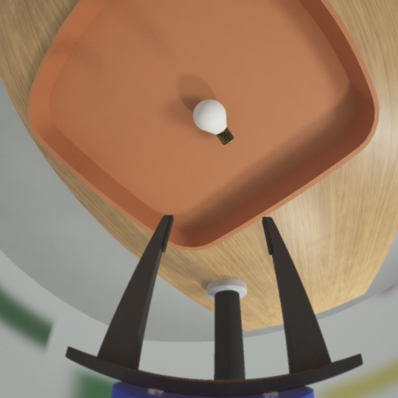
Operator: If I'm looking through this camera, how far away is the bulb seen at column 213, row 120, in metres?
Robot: Depth: 0.150 metres.
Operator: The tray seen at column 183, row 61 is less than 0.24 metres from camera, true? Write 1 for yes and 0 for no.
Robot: 1
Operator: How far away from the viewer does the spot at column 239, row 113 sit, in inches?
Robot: The depth is 6.7 inches.
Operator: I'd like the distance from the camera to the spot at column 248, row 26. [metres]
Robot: About 0.116 metres from the camera.
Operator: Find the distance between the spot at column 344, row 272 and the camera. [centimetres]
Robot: It's roughly 36.3 centimetres from the lens.
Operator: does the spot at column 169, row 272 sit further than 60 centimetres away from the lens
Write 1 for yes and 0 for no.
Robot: 0
